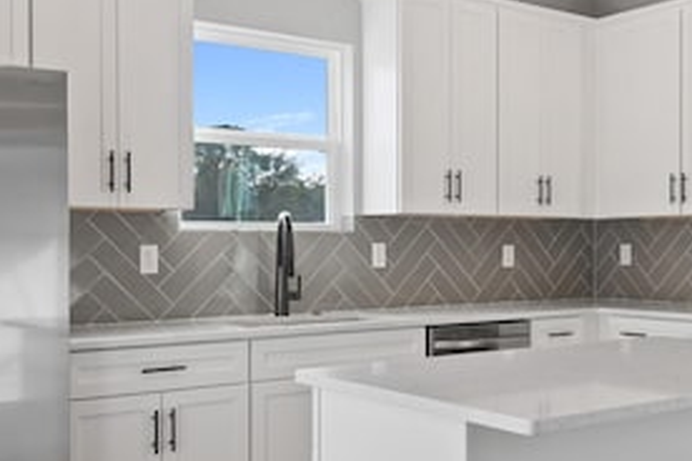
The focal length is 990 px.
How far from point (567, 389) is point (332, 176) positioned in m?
2.74

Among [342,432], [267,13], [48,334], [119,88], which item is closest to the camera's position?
[342,432]

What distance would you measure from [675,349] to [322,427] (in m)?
1.12

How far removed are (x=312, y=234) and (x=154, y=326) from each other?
3.13 feet

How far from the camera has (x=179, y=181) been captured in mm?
3940

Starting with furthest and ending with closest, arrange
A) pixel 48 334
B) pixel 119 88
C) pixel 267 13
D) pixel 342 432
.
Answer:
pixel 267 13, pixel 119 88, pixel 48 334, pixel 342 432

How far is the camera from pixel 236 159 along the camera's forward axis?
4.51m

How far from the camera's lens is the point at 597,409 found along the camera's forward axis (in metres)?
1.92

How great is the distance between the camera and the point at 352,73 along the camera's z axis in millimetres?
4774

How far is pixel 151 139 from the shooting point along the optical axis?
3.89 m

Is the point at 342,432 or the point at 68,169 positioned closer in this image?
the point at 342,432

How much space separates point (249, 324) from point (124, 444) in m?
0.72

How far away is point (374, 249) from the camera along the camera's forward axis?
189 inches

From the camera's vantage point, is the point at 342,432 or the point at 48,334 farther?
the point at 48,334

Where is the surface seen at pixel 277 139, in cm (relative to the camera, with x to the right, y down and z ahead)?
(-30, -42, 461)

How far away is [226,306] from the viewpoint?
4.37m

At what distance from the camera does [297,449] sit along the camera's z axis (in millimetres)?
3980

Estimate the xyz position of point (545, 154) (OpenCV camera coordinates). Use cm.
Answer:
(104, -40, 507)

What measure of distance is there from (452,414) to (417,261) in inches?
118

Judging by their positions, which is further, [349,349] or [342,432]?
[349,349]

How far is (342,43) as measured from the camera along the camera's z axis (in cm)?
474

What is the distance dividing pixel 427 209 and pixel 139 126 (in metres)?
1.42

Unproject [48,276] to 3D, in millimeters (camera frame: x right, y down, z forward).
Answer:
(-898, 142, 3198)
